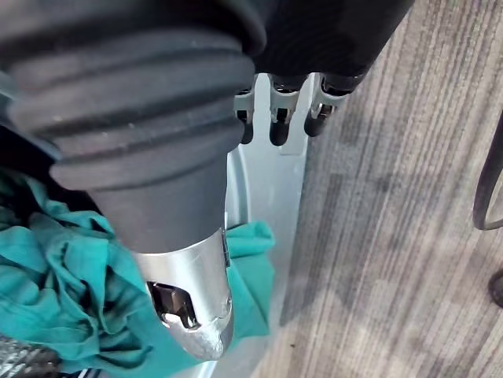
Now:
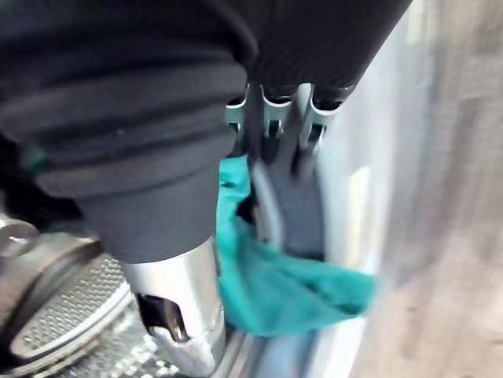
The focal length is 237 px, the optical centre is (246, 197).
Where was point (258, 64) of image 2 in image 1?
on the gripper
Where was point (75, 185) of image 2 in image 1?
on the gripper
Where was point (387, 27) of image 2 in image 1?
on the gripper
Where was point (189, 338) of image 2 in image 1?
on the gripper
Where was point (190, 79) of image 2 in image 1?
on the gripper
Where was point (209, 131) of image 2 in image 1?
on the gripper
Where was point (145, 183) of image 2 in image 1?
on the gripper
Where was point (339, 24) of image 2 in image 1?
on the gripper
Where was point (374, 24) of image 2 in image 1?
on the gripper
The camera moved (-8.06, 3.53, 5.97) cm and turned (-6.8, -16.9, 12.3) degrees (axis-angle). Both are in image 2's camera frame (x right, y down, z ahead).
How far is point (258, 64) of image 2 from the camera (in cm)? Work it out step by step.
Same point in image 1: it moves with the camera, so can't triangulate
Depth ≈ 7.1 cm
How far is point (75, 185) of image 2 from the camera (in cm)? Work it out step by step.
Same point in image 1: it moves with the camera, so can't triangulate
Depth ≈ 4.0 cm
